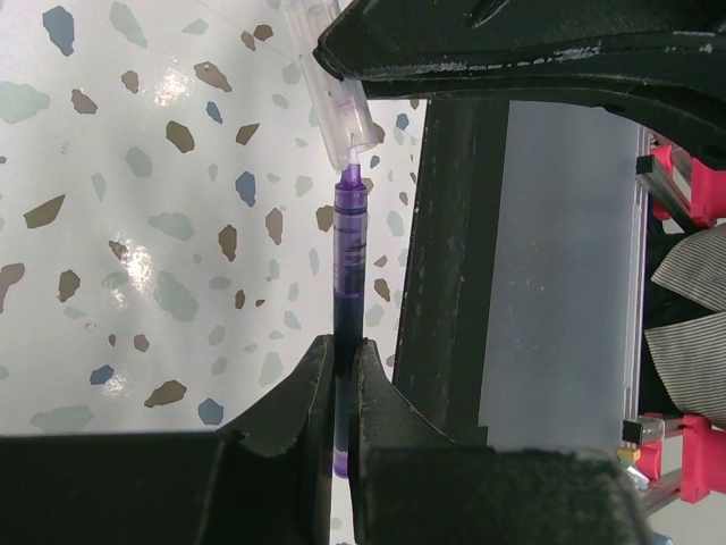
the camera and the spot at pixel column 322, row 225 more than 5 in apart?
Yes.
the camera and the spot at pixel column 254, row 93 more than 17 in apart?
No.
the camera and the spot at pixel column 57, row 437 more than 3 in apart?
No.
the camera and the spot at pixel column 431, row 508 more than 0.71 in apart?
Yes.
the camera and the spot at pixel column 5, row 371 more than 20 in apart?
No.
the camera and the spot at pixel column 450, row 119 more than 7 in apart?
Yes.
How far is the spot at pixel column 322, row 225 from the spot at pixel column 254, row 93?
Approximately 3.4 in.
What distance separates the spot at pixel column 440, row 358 from the spot at pixel column 450, row 119?
Approximately 7.8 in.
